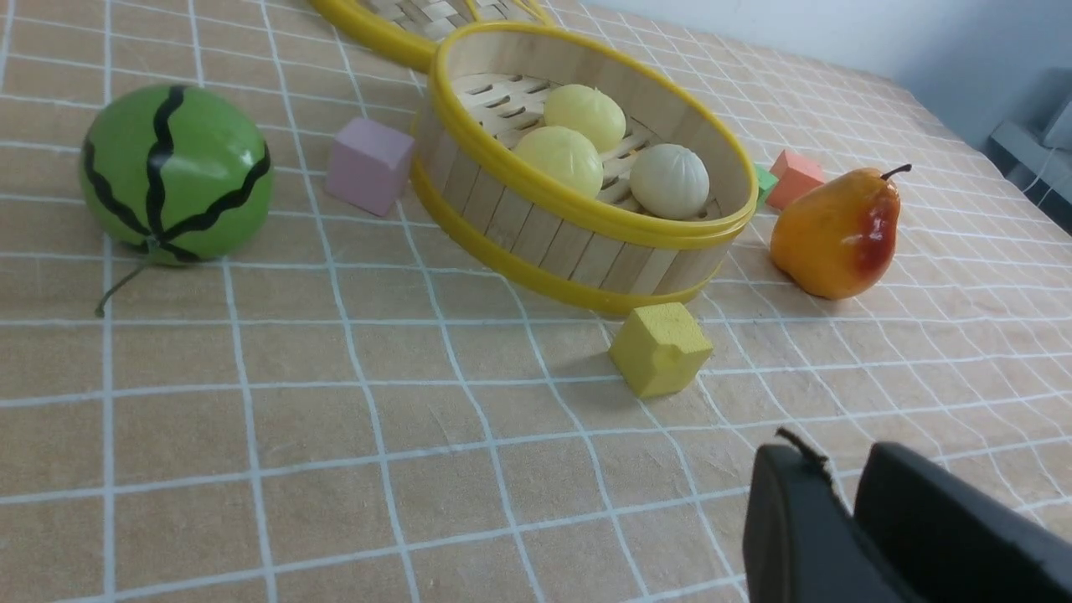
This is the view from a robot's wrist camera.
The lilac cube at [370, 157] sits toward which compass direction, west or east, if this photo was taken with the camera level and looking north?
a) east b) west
b) west
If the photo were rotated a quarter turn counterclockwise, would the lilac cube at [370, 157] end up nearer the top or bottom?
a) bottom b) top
a) bottom
